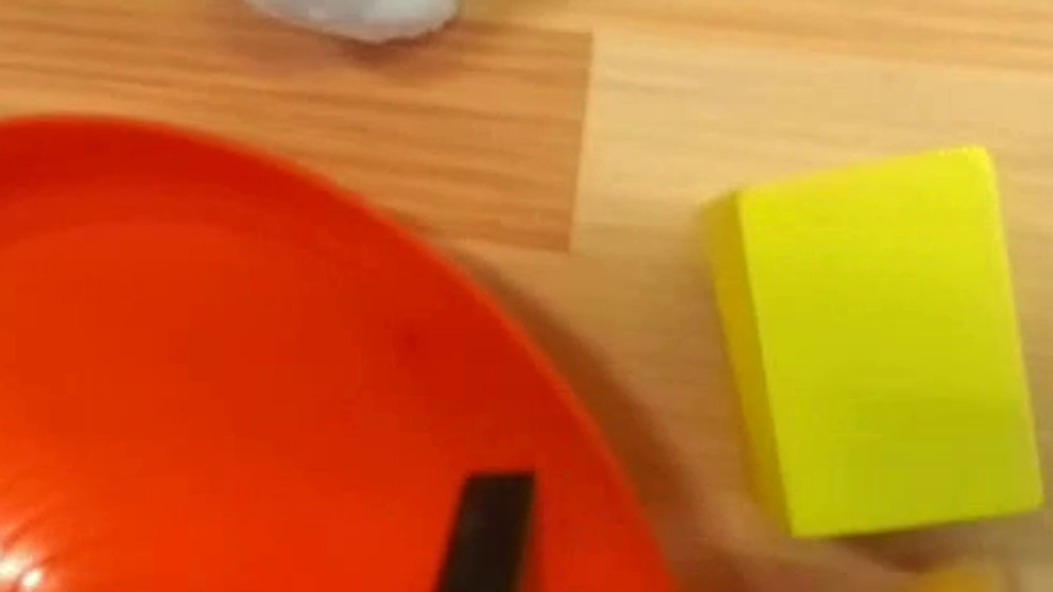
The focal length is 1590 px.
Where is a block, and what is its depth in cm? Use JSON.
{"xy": [856, 252], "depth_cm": 19.9}
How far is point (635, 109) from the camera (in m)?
0.22
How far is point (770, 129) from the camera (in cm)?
22.0
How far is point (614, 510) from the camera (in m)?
0.21
